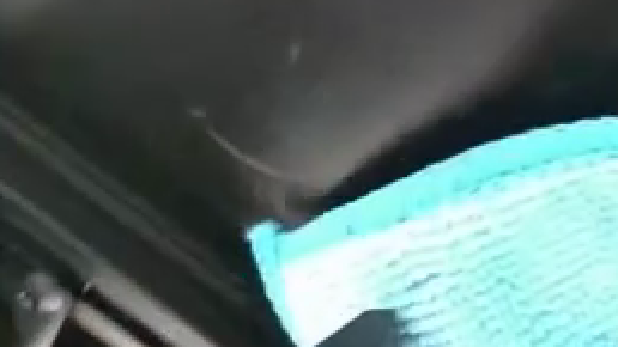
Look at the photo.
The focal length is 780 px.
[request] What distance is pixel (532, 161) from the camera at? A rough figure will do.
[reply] Approximately 10cm.
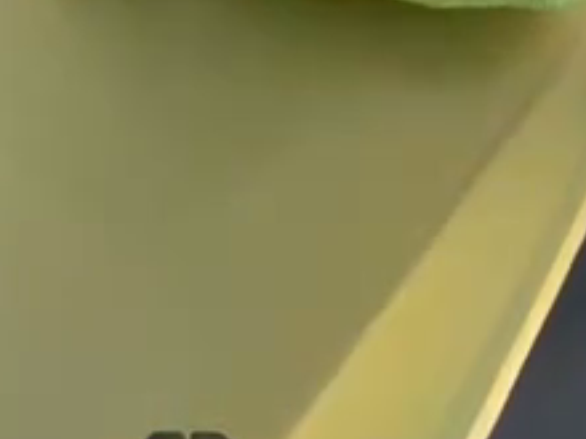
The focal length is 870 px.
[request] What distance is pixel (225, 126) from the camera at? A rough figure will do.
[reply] Approximately 20cm.
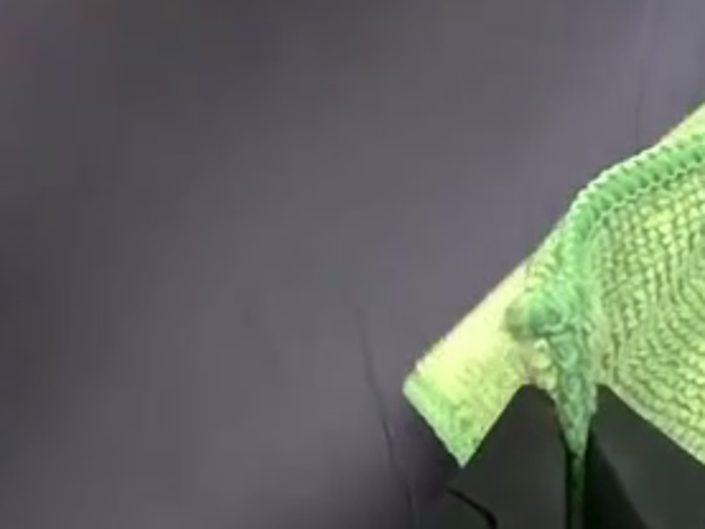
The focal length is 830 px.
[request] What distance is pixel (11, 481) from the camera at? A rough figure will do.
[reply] Approximately 18cm.
